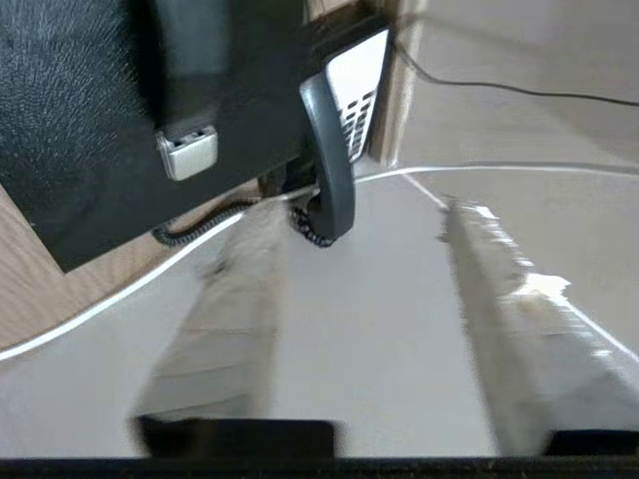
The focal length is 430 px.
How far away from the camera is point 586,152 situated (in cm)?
35.9

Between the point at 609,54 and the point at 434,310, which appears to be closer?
the point at 609,54

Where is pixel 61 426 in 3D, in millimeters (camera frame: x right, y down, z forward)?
(-266, 193, 445)

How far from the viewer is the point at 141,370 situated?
0.477m

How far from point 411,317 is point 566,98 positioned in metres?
0.256

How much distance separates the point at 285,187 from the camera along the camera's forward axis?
1.654 feet

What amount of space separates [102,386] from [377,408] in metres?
0.296

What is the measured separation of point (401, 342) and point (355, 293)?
0.074m

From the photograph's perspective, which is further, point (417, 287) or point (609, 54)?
point (417, 287)

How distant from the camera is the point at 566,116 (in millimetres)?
355

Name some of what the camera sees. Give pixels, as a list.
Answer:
- case (72,100)

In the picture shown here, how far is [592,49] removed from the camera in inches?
12.18

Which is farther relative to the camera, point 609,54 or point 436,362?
point 436,362

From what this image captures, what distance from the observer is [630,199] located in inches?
13.89

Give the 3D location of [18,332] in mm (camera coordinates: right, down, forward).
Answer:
(-304, 94, 439)

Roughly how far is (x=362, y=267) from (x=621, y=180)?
267 mm

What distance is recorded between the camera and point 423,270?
1.627ft

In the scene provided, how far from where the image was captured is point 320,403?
0.415m
